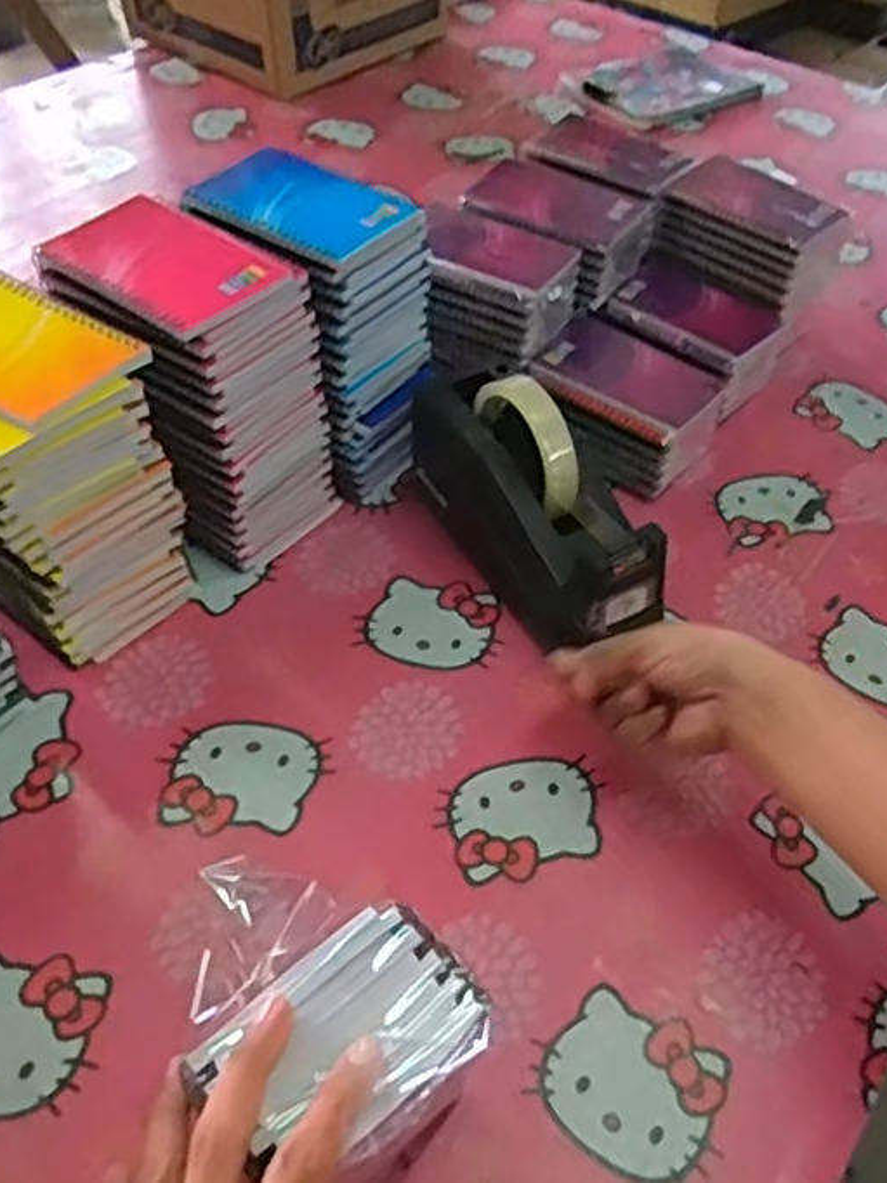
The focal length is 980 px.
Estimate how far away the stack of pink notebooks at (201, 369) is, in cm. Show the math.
Edges: (124, 200), (315, 528)
Physical span ≈ 24.4 cm
Apparent span = √((315 - 124)² + (528 - 200)²) = 380 px
Depth = focal length × physical span / apparent span = 980 × 24.4 / 380 = 62.9 cm
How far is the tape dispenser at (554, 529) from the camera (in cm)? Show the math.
Edges: (428, 381), (635, 630)
Physical span ≈ 20.6 cm
Apparent span = √((635 - 428)² + (630 - 381)²) = 324 px
Depth = focal length × physical span / apparent span = 980 × 20.6 / 324 = 62.3 cm
